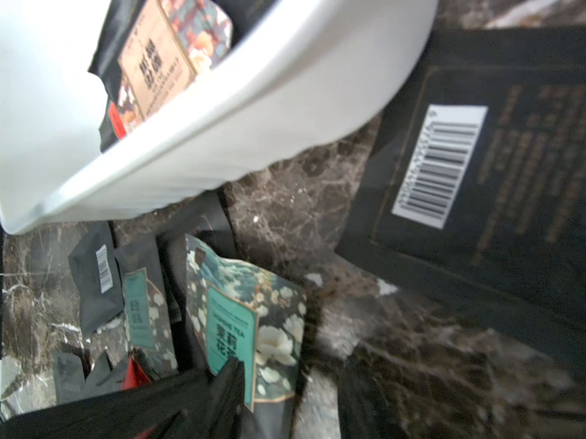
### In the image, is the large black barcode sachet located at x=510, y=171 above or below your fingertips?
above

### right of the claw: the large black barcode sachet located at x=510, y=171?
yes

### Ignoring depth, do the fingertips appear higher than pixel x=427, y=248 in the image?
no

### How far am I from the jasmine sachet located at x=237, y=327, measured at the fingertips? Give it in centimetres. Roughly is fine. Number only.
3

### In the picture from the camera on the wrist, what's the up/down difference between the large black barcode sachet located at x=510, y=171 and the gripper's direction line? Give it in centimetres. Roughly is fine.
up 7

